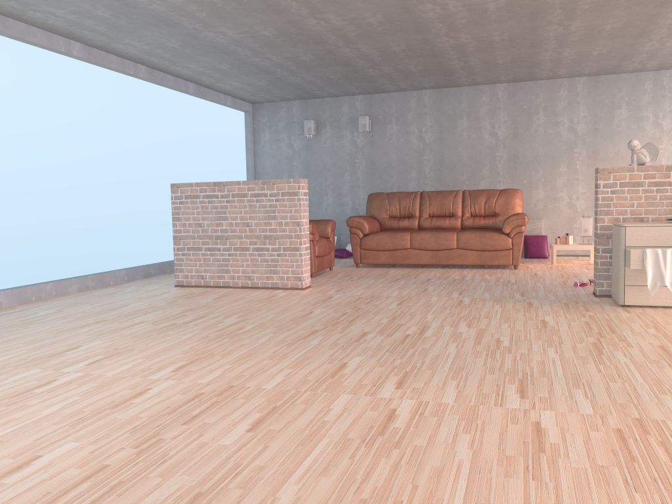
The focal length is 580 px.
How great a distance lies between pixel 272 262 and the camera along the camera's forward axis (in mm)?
5622

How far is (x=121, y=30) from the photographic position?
214 inches

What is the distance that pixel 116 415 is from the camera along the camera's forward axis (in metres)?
2.28

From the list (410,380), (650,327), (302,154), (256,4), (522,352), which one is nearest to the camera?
(410,380)

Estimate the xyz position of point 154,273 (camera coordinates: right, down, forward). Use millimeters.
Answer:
(-2181, 256, 6995)

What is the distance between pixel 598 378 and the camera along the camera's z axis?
2606 millimetres

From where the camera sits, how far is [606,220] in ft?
15.4

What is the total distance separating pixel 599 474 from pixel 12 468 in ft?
5.89

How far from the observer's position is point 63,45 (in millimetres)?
5597

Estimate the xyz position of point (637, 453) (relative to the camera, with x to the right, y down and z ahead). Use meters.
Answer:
(0.95, 0.64, 1.84)

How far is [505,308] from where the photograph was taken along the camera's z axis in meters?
4.35

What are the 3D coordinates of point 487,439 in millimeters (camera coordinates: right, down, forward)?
(515, 636, 1974)

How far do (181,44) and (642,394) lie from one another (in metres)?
5.28

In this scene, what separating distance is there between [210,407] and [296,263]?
3.25 m

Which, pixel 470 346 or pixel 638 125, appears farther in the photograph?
pixel 638 125

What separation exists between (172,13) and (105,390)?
3598 millimetres

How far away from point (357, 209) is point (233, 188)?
3674mm

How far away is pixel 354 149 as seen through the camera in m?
9.04

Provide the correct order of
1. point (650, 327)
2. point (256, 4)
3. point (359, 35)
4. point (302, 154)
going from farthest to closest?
point (302, 154) > point (359, 35) > point (256, 4) > point (650, 327)

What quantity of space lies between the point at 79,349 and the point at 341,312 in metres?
1.83

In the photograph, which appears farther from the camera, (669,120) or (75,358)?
(669,120)

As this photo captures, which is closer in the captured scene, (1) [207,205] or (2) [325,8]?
(2) [325,8]

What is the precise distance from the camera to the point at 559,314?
4.08 meters
